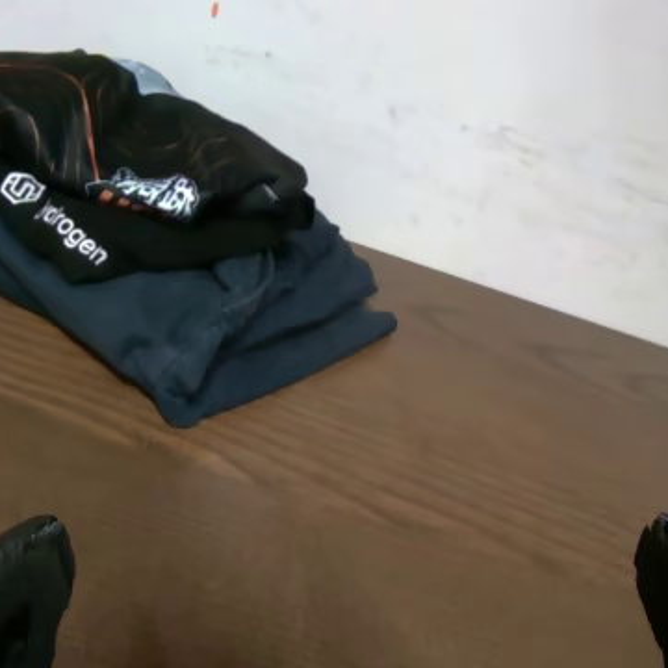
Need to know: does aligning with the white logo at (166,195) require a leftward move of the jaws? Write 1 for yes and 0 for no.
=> 1
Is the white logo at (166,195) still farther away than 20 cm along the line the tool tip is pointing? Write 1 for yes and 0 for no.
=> 1
